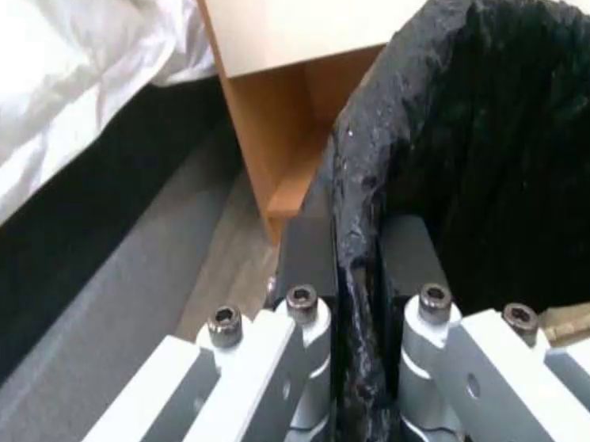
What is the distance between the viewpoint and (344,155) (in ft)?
0.437

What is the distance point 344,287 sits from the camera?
0.112 meters

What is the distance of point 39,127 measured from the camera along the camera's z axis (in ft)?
1.370

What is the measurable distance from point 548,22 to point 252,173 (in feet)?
2.004

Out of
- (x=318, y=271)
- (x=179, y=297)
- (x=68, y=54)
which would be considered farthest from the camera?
(x=179, y=297)

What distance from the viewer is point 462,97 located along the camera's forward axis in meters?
0.150

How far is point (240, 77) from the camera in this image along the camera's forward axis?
677 millimetres

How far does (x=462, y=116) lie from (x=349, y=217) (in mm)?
69

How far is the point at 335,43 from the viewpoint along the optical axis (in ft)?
1.811

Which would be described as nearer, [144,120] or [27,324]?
[27,324]

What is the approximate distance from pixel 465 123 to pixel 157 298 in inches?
24.12

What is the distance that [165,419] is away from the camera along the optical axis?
7.8cm

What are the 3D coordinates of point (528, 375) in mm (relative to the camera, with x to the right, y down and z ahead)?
(44, 22, 72)

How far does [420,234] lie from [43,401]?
513mm

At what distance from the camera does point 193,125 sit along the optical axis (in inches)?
29.75

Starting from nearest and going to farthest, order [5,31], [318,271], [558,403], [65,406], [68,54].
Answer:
[558,403], [318,271], [5,31], [68,54], [65,406]

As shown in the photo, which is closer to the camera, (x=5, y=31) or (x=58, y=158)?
(x=5, y=31)

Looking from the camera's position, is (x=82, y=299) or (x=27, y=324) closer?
(x=27, y=324)

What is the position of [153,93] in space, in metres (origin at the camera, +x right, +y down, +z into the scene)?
(-0.229, -0.156, 0.638)

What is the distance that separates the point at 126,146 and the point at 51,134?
159mm

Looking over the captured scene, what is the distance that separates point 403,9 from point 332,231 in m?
0.445

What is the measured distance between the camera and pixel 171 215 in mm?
724

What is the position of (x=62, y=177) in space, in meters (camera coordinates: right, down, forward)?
(-0.287, -0.040, 0.492)
